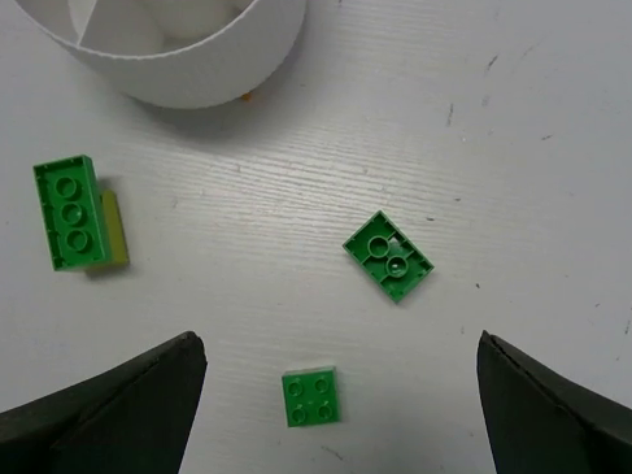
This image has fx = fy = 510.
[request] After turning this image 90 degrees to the right, is the green brick at (68, 190) in the bottom or top half?
[reply] Top.
[request] For the longest reach from an image edge to the green brick at (68, 190), should the arm enter from the right or left edge?
[reply] Right.
